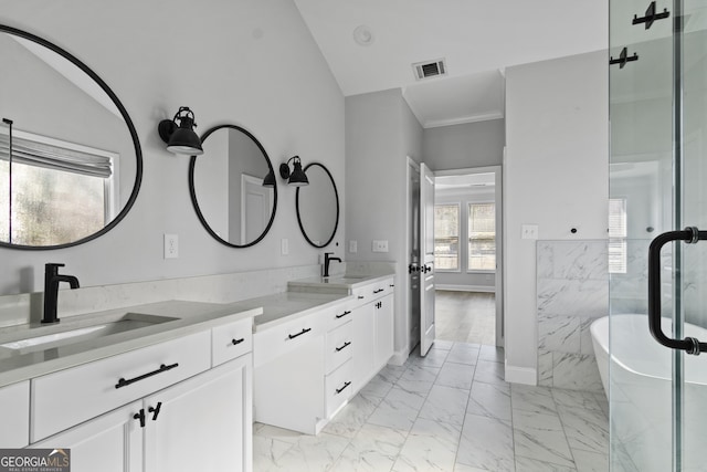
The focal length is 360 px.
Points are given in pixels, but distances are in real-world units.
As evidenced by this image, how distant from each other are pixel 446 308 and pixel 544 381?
3.51 m

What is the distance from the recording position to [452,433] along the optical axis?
7.49 ft

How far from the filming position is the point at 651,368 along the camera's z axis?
1.12m

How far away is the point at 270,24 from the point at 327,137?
1.07m

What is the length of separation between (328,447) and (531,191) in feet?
8.40

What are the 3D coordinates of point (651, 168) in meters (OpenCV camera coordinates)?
(0.92, -0.21, 1.12)

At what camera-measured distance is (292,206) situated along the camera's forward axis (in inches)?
115

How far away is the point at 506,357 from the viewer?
3.24m

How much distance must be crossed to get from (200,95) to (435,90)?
2.49 meters

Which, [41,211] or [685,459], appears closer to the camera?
[685,459]

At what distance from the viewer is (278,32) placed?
2.78 meters

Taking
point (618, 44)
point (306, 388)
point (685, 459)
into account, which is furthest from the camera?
point (306, 388)

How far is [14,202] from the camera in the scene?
4.17 ft

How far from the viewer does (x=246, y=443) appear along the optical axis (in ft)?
5.08

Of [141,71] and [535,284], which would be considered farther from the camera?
[535,284]

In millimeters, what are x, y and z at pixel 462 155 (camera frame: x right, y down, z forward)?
(1335, -989, 4449)

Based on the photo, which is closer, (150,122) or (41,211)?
(41,211)

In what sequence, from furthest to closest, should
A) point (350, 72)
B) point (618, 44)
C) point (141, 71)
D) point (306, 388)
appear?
point (350, 72) → point (306, 388) → point (141, 71) → point (618, 44)

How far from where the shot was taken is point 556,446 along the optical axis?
2168 mm

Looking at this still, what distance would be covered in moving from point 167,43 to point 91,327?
4.64 ft

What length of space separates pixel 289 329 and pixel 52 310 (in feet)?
3.23

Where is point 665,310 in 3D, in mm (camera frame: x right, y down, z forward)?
(893, 212, 1038)

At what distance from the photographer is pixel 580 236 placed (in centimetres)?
303
